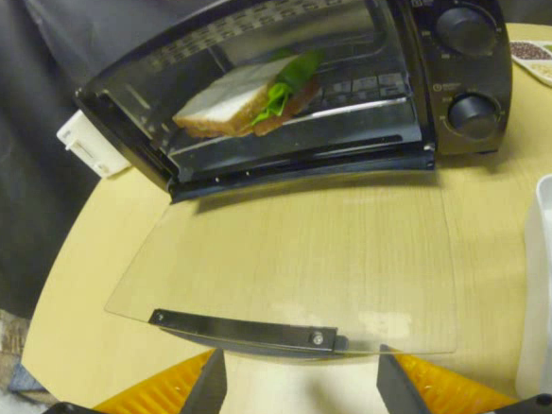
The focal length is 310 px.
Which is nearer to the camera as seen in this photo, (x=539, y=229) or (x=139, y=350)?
(x=539, y=229)

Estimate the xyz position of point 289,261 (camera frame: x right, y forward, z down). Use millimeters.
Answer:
(11, 243, 50)

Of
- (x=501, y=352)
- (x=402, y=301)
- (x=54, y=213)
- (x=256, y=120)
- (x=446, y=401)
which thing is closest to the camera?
(x=446, y=401)

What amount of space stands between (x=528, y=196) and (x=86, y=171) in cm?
92.3

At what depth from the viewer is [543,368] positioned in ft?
0.257

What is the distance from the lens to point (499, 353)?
5.05 inches

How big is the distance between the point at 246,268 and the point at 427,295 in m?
0.149

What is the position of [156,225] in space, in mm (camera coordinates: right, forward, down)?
(-146, 358, 23)

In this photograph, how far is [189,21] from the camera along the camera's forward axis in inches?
6.51

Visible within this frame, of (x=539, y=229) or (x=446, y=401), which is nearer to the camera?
(x=446, y=401)

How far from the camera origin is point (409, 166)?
0.206 metres

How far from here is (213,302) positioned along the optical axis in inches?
9.87

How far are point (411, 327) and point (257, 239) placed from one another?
155mm

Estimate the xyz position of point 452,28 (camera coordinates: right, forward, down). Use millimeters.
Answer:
(86, 114, -109)

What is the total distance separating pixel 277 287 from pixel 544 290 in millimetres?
185

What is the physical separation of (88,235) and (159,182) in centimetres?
25.8

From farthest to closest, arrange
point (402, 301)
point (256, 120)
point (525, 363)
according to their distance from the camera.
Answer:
point (256, 120) → point (402, 301) → point (525, 363)

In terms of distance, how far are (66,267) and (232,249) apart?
14.67 inches

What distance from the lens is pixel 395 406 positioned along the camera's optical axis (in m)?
0.093

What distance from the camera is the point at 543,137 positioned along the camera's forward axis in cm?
19.2

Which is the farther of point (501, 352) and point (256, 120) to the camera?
point (256, 120)

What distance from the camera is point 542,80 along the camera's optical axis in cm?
22.4

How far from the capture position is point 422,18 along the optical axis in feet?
0.402
